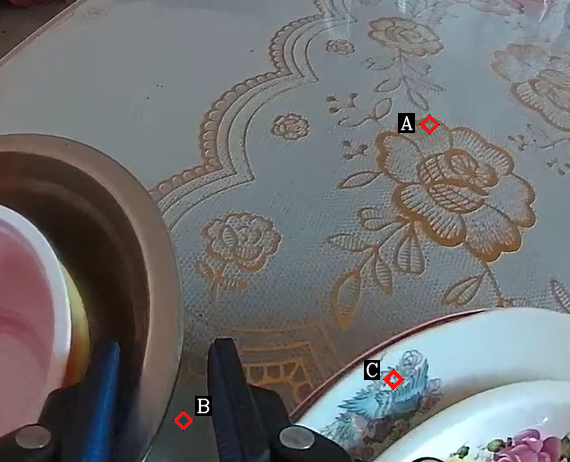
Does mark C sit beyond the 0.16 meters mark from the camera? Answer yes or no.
No

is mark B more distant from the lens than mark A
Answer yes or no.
No

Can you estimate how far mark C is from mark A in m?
Roughly 0.165 meters

